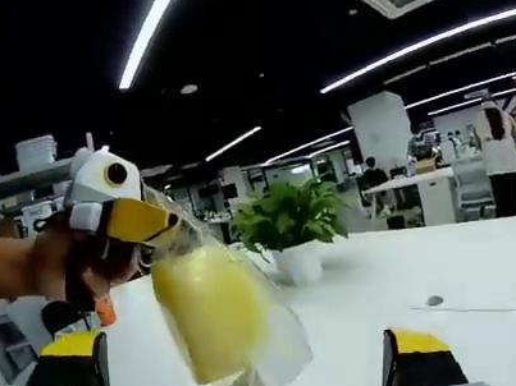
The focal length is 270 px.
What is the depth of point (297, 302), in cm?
68.7
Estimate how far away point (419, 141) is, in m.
3.443
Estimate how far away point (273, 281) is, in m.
0.911
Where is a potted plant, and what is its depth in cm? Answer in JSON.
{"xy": [290, 217], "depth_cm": 75.4}
